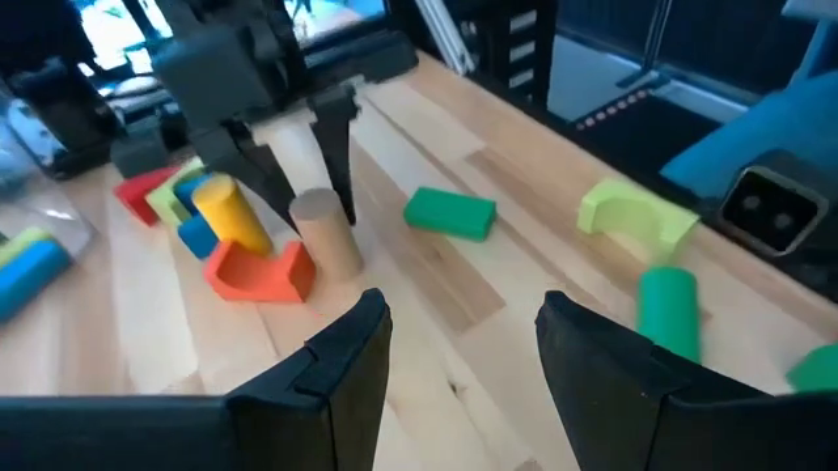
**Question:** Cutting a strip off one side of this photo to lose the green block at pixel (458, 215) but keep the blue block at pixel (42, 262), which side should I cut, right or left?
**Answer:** right

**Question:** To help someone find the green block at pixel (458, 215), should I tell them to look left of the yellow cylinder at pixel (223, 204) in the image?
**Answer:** no

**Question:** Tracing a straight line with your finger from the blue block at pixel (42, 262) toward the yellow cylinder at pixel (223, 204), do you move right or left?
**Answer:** right

